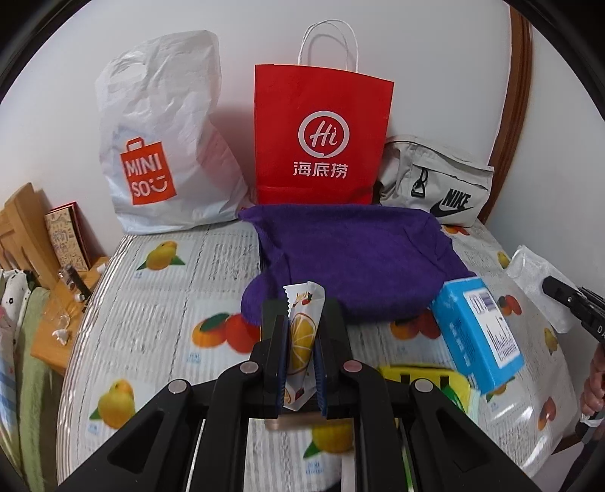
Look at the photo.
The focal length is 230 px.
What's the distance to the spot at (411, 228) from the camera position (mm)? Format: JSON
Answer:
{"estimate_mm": 416}
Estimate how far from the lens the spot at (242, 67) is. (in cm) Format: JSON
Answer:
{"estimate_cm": 32.4}
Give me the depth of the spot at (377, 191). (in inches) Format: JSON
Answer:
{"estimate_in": 18.9}
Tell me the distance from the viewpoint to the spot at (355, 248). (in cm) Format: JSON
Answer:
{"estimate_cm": 37.7}
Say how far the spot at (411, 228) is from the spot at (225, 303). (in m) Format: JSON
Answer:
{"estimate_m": 0.362}
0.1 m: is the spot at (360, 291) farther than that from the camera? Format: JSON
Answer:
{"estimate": true}
